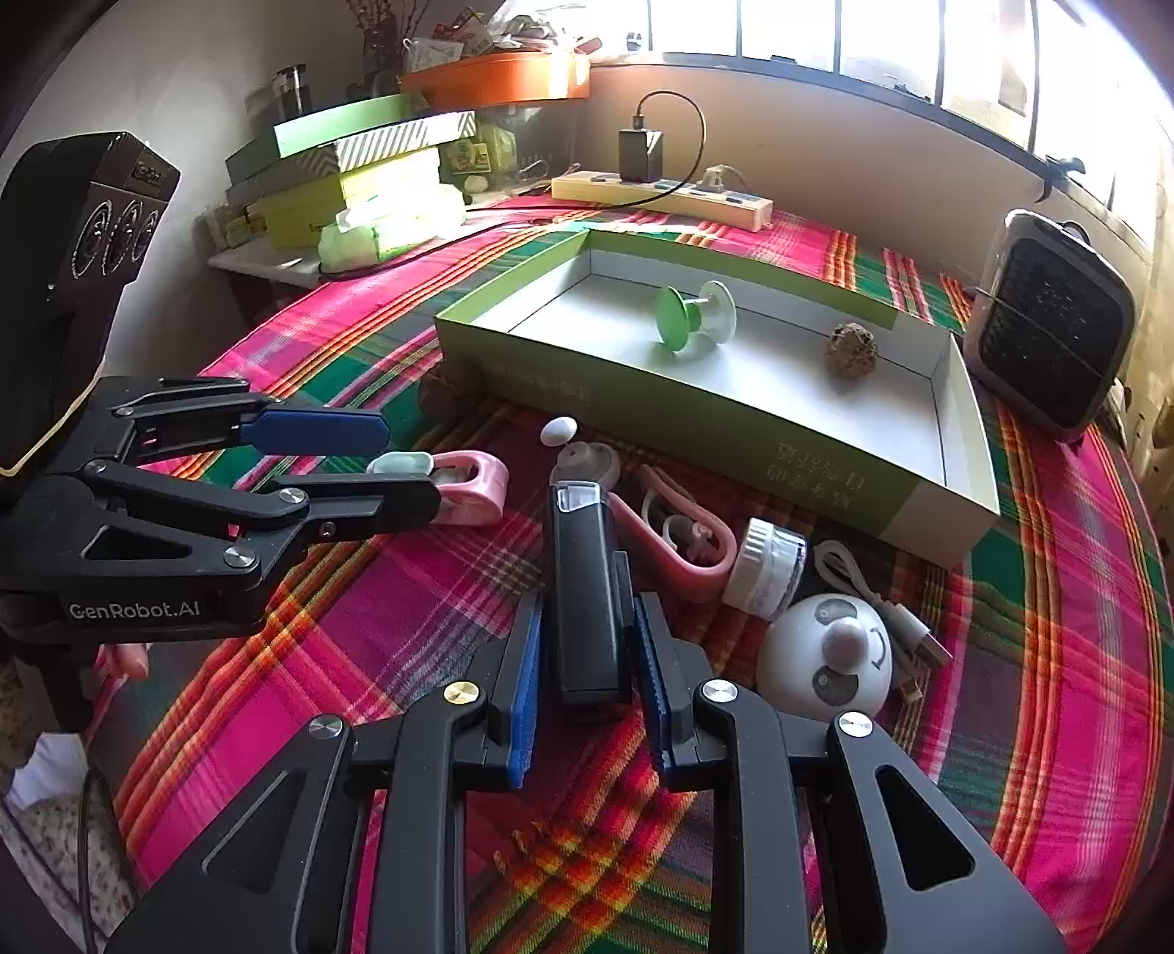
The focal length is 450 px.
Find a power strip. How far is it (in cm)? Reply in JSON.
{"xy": [739, 210], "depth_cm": 36.4}
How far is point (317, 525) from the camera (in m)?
0.100
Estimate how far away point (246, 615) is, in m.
0.071
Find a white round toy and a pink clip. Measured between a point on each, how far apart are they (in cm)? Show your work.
White round toy: pixel (825, 657), depth ≈ 10.1 cm
Pink clip: pixel (475, 501), depth ≈ 14.2 cm
Offset across the image ≈ 10.6 cm
Depth offset = 14.2 - 10.1 = 4.1 cm
Total distance = sqrt(offset across the image^2 + depth offset^2) = sqrt(10.6^2 + 4.1^2) = 11.4 cm
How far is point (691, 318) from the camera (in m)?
0.199
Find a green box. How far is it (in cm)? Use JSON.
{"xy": [890, 422], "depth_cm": 18.4}
